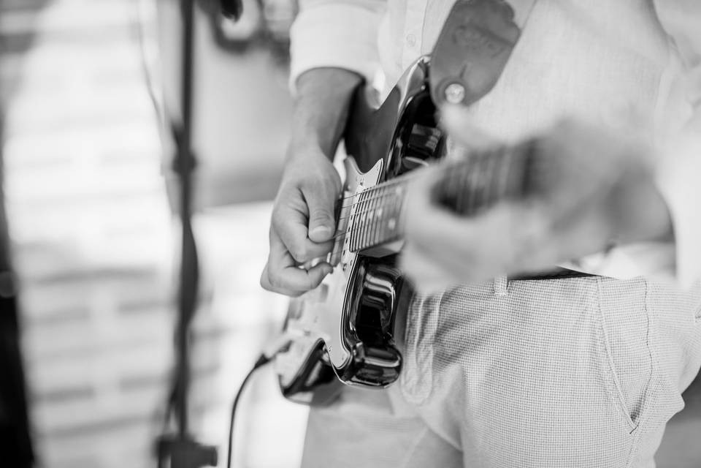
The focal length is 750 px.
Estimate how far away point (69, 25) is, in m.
1.238
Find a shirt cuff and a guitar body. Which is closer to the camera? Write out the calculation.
Shirt cuff: pixel (334, 40), depth ≈ 94.5 cm
Guitar body: pixel (363, 277), depth ≈ 75.6 cm
Depths: 75.6 < 94.5
Closer to the camera: guitar body
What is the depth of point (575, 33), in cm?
67.9
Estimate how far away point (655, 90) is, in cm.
66.4
